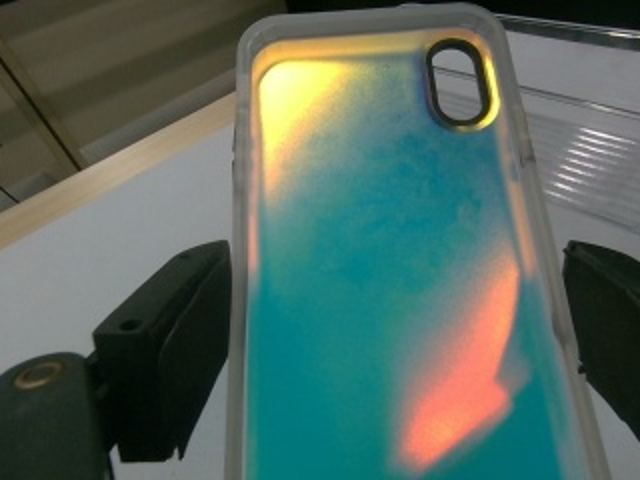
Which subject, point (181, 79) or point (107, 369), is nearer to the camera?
point (107, 369)

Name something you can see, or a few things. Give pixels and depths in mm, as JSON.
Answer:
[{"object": "case", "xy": [391, 261], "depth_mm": 86}]

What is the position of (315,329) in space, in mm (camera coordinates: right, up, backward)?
(-1, -17, -83)

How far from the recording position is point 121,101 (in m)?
1.426

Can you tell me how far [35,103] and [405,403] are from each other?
1.497 meters

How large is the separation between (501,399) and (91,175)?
455 millimetres

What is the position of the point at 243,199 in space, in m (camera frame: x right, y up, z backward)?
(-0.015, 0.008, -0.090)

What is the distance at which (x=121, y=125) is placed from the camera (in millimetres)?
1458

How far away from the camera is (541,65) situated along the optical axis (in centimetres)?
39.8

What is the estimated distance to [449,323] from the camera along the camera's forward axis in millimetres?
81

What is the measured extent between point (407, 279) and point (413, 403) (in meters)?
0.023

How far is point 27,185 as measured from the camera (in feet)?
4.377

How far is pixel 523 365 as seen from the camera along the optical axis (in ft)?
0.255

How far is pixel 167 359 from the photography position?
0.070 meters

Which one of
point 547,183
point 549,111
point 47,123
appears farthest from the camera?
point 47,123

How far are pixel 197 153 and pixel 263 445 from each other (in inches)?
13.63

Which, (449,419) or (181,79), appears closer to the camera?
(449,419)

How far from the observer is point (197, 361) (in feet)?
0.254
